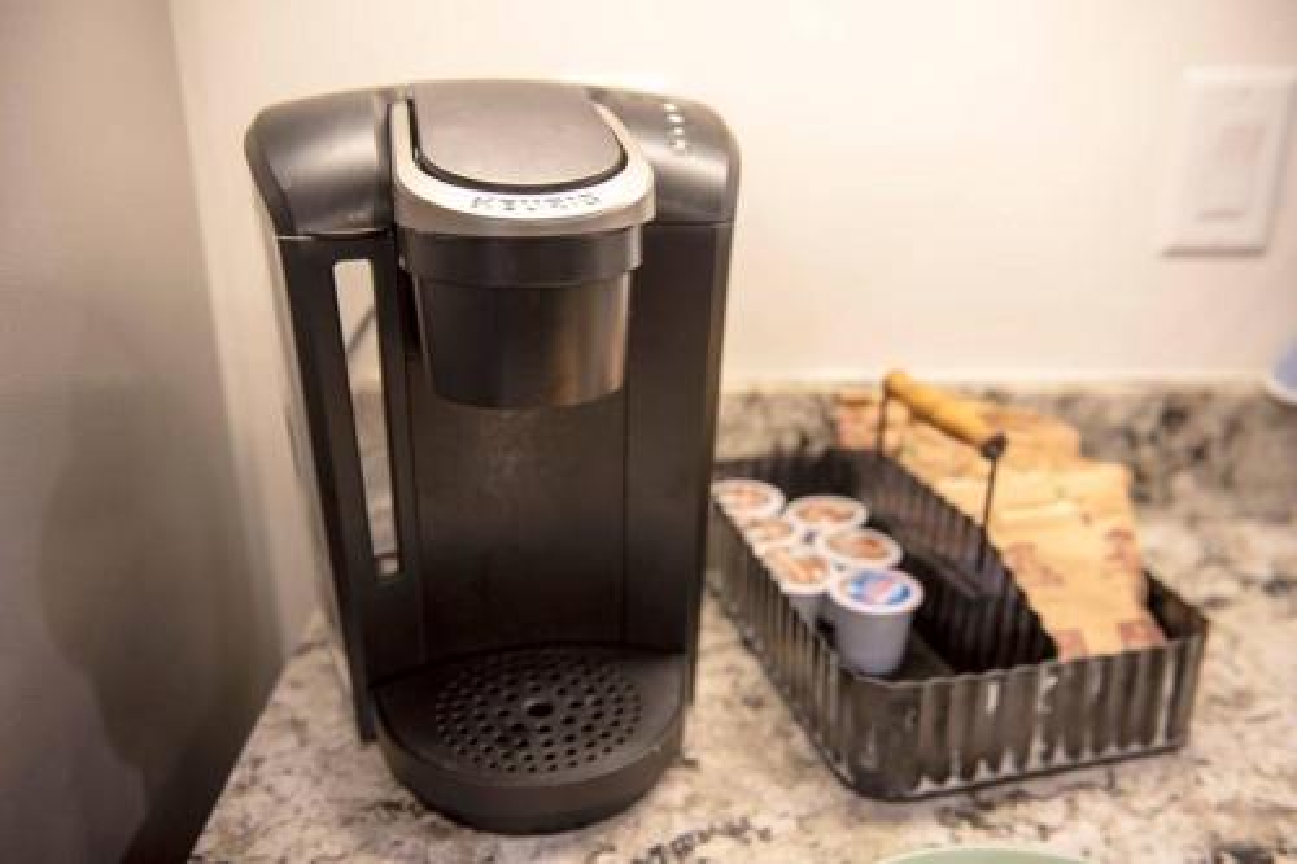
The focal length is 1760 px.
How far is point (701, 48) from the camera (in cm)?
99.9
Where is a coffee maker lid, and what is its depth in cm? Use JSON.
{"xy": [514, 162], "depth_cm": 72.1}
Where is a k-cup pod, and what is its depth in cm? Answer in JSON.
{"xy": [872, 618], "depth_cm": 90.0}
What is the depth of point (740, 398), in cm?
107.6
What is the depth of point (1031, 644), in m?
0.90
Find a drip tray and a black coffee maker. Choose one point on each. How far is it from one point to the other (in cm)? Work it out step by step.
Drip tray: pixel (535, 732), depth ≈ 83.5 cm
Black coffee maker: pixel (507, 424), depth ≈ 82.7 cm
Gap in the image plane ≈ 14.7 cm
Depth gap = 83.5 - 82.7 = 0.8 cm
Distance = sqrt(gap in the image plane^2 + depth gap^2) = sqrt(14.7^2 + 0.8^2) = 14.7 cm
